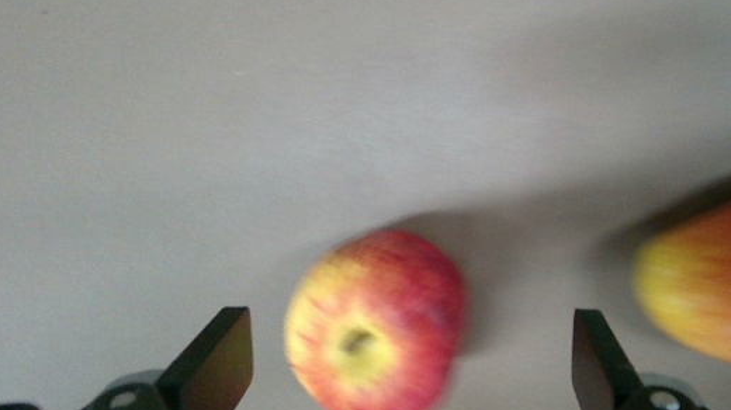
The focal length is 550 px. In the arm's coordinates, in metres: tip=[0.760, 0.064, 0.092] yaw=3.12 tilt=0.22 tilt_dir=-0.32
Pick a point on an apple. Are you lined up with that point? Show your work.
Apple: pixel (377, 315)
Where the gripper would land: (442, 293)
Gap right in the picture ~ -0.021 m
Gap up in the picture ~ -0.004 m
Picture right, in the arm's axes = (cos(yaw), sin(yaw)) = (cos(3.12), sin(3.12)) = (-1.000, 0.022)
Picture up, in the arm's axes = (-sin(yaw), cos(yaw)) = (-0.022, -1.000)
Move = gap right * picture right + gap up * picture up = -0.021 * (-1.000, 0.022) + (-0.004) * (-0.022, -1.000) = (0.021, 0.004) m
Target = tip + move = (0.760, 0.064) + (0.021, 0.004) = (0.781, 0.068) m
Distance to move = sqrt(0.021**2 + 0.004**2) = 0.021 m
Lined up (within 0.02 m)? 0.021 >= 0.02, so no
